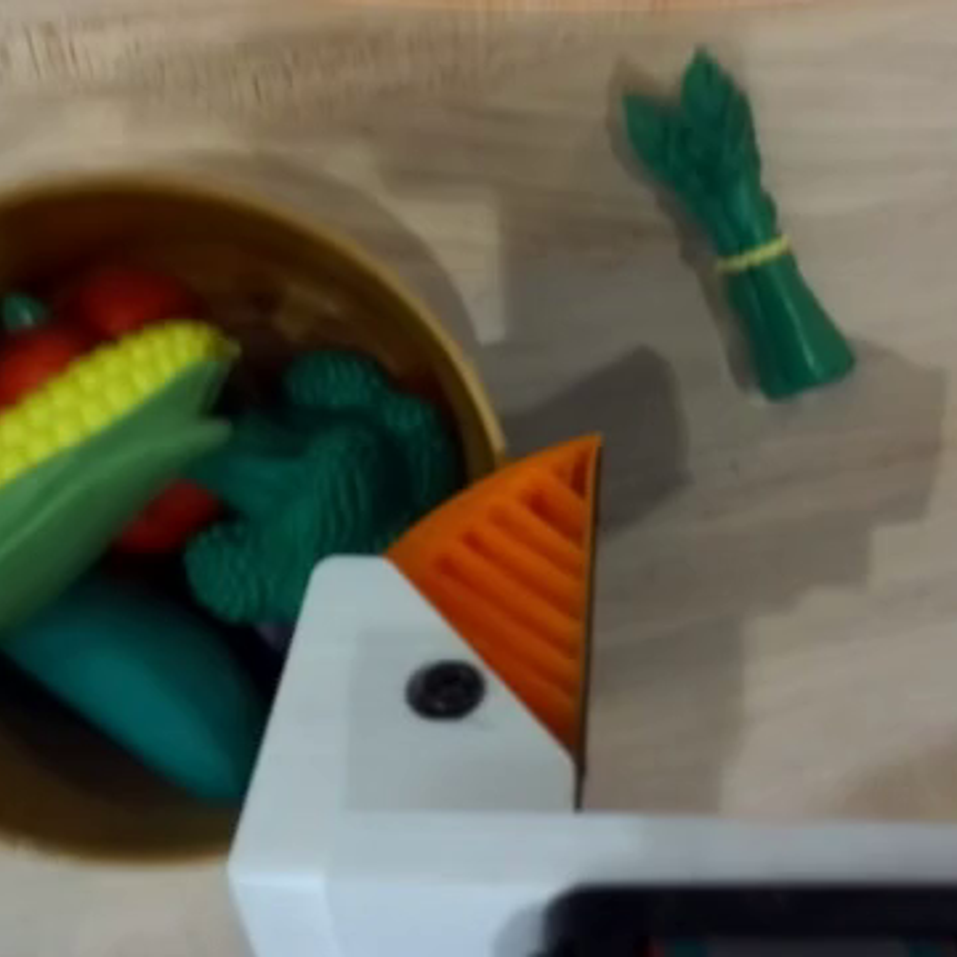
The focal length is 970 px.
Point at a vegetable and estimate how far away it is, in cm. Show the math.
Location: (737, 232)
Endpoints: (677, 94), (799, 392)
Size in the image = √((799 − 677)² + (392 − 94)²) = 322 px
Real size ≈ 8.7 cm
Depth = focal length × real size / size in the image = 970 × 8.7 / 322 = 26.2 cm
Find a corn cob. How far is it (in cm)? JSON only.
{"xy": [33, 498], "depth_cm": 17.2}
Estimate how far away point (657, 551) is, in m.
0.298
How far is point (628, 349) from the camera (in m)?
0.284
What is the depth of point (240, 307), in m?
0.250
